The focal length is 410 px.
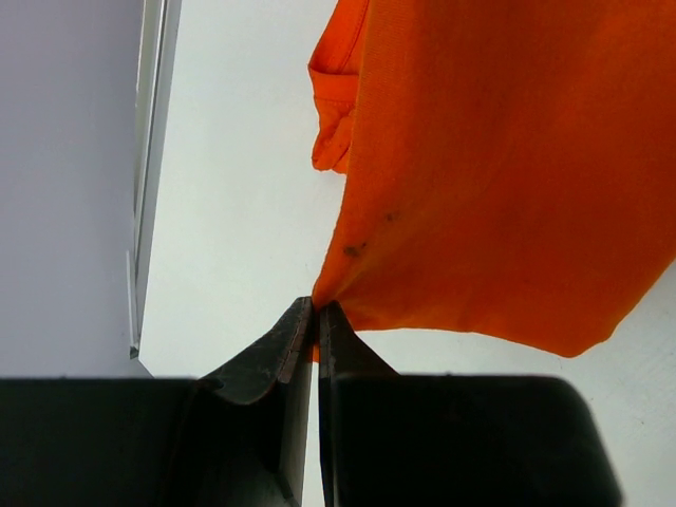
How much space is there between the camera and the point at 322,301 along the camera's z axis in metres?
0.134

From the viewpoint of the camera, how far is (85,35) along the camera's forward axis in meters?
0.369

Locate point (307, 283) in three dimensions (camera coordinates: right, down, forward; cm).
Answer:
(-2.3, 2.0, 36.3)

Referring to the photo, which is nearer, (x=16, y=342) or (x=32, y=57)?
(x=32, y=57)

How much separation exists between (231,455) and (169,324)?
0.535 meters

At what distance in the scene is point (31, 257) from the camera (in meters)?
0.452

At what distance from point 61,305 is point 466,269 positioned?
1.727ft

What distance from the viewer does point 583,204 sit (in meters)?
0.198

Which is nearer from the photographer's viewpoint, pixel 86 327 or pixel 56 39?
pixel 56 39

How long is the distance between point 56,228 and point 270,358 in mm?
476

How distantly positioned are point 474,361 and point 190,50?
358 millimetres

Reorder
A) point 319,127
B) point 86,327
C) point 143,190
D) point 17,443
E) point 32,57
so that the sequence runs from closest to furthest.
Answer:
point 17,443 < point 319,127 < point 32,57 < point 143,190 < point 86,327

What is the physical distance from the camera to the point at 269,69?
324mm

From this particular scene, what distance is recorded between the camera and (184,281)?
486 millimetres

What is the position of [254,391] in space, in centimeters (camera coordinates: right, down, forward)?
(-1.3, 2.2, 6.8)

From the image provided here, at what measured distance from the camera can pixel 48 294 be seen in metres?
0.496

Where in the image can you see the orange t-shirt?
(507,190)

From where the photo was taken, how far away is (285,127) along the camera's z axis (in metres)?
0.330
